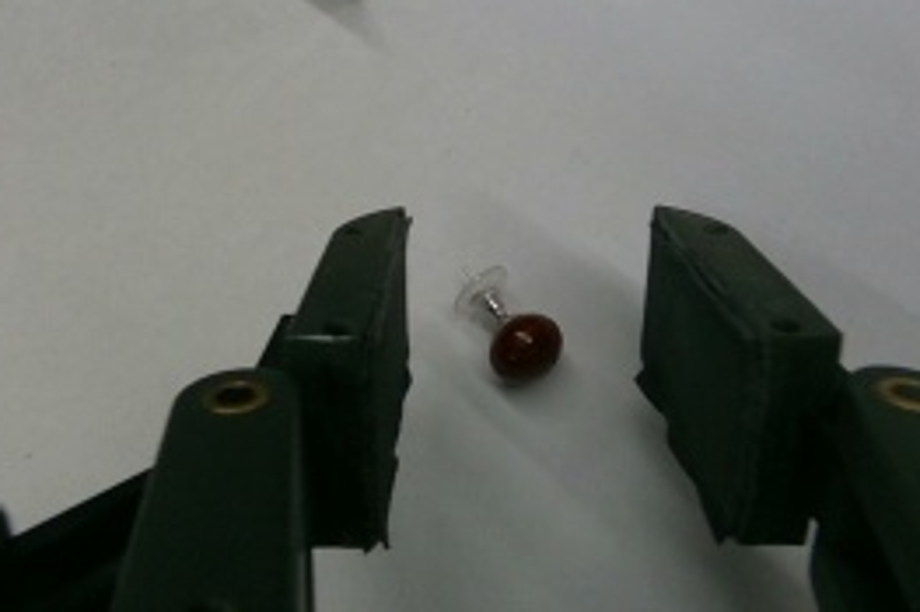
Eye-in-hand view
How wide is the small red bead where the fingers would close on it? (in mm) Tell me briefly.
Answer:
It's about 10 mm across.
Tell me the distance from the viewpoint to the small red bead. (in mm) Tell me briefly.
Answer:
It's about 110 mm away.
